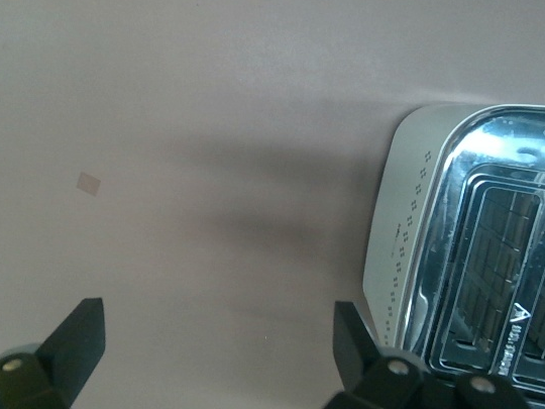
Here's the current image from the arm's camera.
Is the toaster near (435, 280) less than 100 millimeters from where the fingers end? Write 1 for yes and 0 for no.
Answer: 0
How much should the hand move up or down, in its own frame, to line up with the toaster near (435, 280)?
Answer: down by 33 millimeters
